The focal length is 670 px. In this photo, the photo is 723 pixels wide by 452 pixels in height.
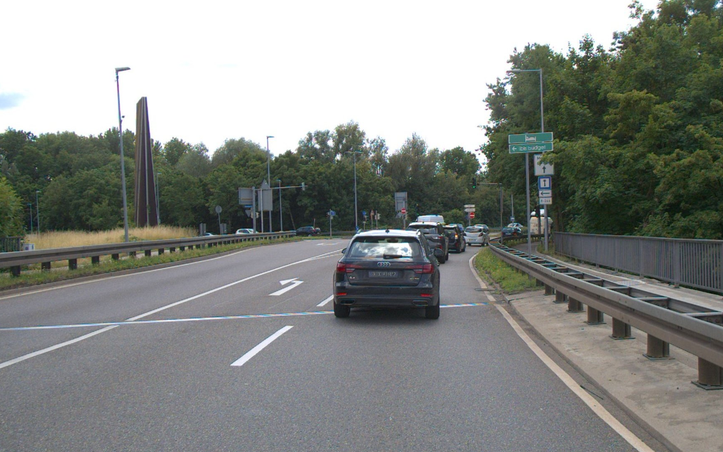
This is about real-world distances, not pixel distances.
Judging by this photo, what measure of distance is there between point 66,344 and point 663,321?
23.3 feet

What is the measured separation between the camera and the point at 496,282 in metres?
17.7

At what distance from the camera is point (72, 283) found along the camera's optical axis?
17.0 m

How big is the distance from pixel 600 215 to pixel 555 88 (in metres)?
7.83

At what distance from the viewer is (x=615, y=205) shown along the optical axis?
2724 centimetres

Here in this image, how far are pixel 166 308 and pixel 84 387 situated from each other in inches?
249

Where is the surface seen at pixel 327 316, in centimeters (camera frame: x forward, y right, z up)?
(1128, -56, -144)

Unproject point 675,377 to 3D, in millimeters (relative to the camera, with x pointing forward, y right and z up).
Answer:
(6196, 2927, -1343)

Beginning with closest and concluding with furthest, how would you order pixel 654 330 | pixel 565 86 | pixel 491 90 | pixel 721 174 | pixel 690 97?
1. pixel 654 330
2. pixel 721 174
3. pixel 690 97
4. pixel 565 86
5. pixel 491 90

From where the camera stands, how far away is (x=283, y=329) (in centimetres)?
1004

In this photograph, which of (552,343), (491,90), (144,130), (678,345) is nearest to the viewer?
(678,345)

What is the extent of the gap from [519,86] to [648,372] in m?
38.1

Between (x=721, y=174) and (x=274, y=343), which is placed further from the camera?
(x=721, y=174)

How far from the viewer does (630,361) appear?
7.05m

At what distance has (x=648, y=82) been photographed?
27.4 metres

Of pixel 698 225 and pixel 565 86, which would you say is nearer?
pixel 698 225

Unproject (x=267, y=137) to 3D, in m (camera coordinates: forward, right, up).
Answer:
(56.91, -7.87, 7.10)

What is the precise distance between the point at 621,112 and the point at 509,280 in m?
11.2

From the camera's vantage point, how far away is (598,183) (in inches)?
961

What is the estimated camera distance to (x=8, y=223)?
20.2m

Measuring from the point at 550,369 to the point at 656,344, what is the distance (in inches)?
45.1

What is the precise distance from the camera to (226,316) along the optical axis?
11514mm

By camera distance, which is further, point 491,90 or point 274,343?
point 491,90
